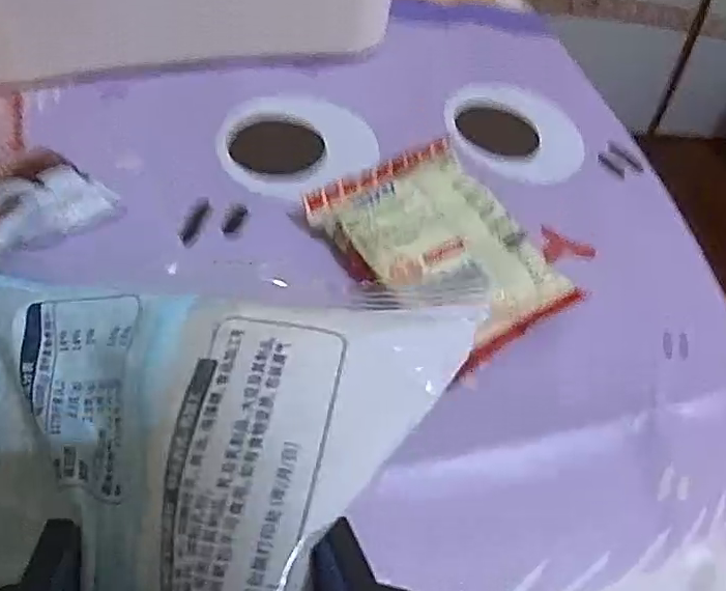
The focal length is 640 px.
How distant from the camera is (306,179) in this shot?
9.68 inches

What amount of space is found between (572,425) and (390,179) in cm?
10.6

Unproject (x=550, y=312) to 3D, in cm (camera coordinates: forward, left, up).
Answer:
(21.0, -6.4, -0.4)

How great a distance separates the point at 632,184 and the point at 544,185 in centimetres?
4.9

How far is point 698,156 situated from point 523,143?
1.46 meters

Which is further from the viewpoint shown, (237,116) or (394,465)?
(237,116)

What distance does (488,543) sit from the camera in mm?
172

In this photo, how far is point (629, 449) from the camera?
0.20 m

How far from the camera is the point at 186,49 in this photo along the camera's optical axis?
0.28 m

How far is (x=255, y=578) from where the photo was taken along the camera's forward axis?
0.10 m

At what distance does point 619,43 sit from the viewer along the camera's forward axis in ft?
3.86

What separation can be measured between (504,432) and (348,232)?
8.4 cm

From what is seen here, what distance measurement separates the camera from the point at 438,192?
22.6 centimetres

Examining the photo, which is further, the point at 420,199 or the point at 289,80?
the point at 289,80

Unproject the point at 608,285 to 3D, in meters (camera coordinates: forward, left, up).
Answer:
(0.234, -0.096, 0.006)

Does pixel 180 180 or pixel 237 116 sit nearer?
pixel 180 180

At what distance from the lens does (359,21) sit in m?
0.28

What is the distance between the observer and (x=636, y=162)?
0.923ft

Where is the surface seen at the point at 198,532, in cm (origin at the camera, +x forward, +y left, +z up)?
(9.8, 2.7, -4.0)

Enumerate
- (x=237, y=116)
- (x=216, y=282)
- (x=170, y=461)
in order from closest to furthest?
1. (x=170, y=461)
2. (x=216, y=282)
3. (x=237, y=116)

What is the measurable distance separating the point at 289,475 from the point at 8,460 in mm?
71

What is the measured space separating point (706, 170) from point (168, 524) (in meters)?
1.66

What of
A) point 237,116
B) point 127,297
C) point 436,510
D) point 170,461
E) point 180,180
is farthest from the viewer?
point 237,116
